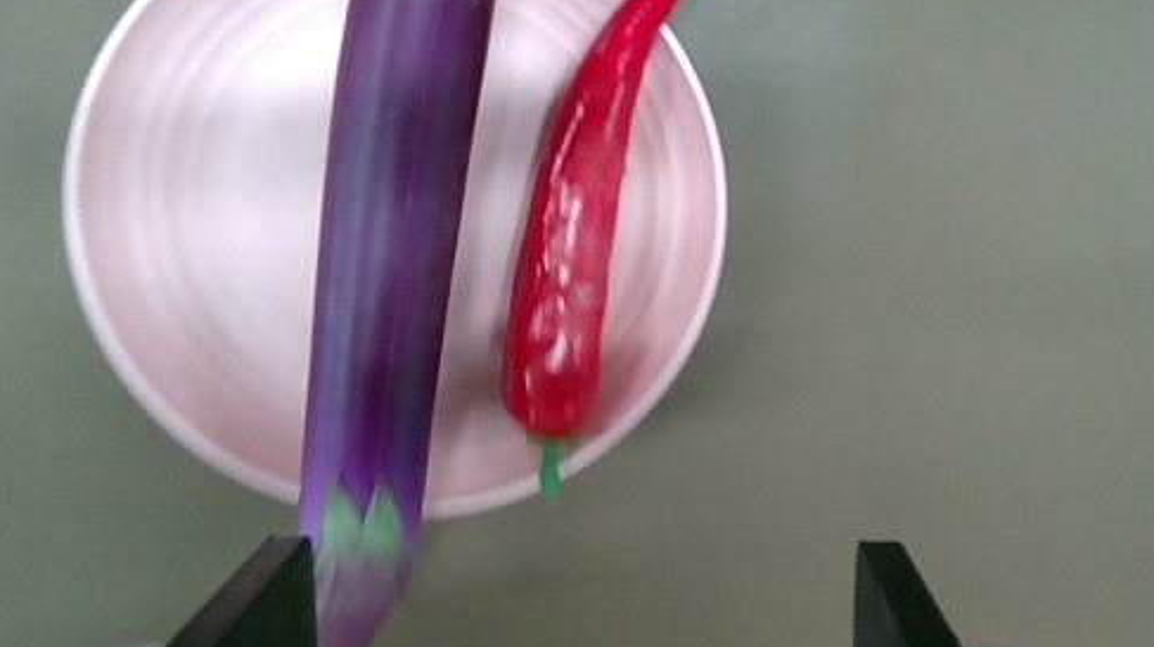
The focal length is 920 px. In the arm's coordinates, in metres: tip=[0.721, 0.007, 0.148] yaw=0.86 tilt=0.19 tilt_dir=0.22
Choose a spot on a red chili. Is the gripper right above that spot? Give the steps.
Red chili: pixel (579, 250)
Going straight down, the gripper lands at: (551, 338)
Offset right in the picture ≈ 0.009 m
Offset up in the picture ≈ 0.026 m
Picture right, in the arm's axes = (cos(yaw), sin(yaw)) = (cos(0.86), sin(0.86)) = (0.652, 0.758)
Picture up, in the arm's axes = (-sin(yaw), cos(yaw)) = (-0.758, 0.652)
Move = offset right × picture right + offset up × picture up = 0.009 × (0.652, 0.758) + 0.026 × (-0.758, 0.652) = (-0.014, 0.024) m
New position = tip + move = (0.721, 0.007) + (-0.014, 0.024) = (0.707, 0.031) m
Length of the move = √((-0.014)² + 0.024²) = 0.028 m
Lined up (within 0.02 m)? 0.028 ≥ 0.02, so no
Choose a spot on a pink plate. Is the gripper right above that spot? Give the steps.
Pink plate: pixel (190, 223)
Going straight down, the gripper lands at: (551, 338)
Offset right in the picture ≈ -0.111 m
Offset up in the picture ≈ 0.035 m
Picture right, in the arm's axes = (cos(yaw), sin(yaw)) = (cos(0.86), sin(0.86)) = (0.652, 0.758)
Picture up, in the arm's axes = (-sin(yaw), cos(yaw)) = (-0.758, 0.652)
Move = offset right × picture right + offset up × picture up = -0.111 × (0.652, 0.758) + 0.035 × (-0.758, 0.652) = (-0.099, -0.061) m
New position = tip + move = (0.721, 0.007) + (-0.099, -0.061) = (0.622, -0.054) m
Length of the move = √((-0.099)² + (-0.061)²) = 0.116 m
Lined up (within 0.02 m)? 0.116 ≥ 0.02, so no
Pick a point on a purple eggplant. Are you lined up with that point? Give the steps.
Purple eggplant: pixel (392, 250)
Going straight down, the gripper lands at: (551, 338)
Offset right in the picture ≈ -0.043 m
Offset up in the picture ≈ 0.036 m
Picture right, in the arm's axes = (cos(yaw), sin(yaw)) = (cos(0.86), sin(0.86)) = (0.652, 0.758)
Picture up, in the arm's axes = (-sin(yaw), cos(yaw)) = (-0.758, 0.652)
Move = offset right × picture right + offset up × picture up = -0.043 × (0.652, 0.758) + 0.036 × (-0.758, 0.652) = (-0.055, -0.009) m
New position = tip + move = (0.721, 0.007) + (-0.055, -0.009) = (0.666, -0.002) m
Length of the move = √((-0.055)² + (-0.009)²) = 0.056 m
Lined up (within 0.02 m)? 0.056 ≥ 0.02, so no
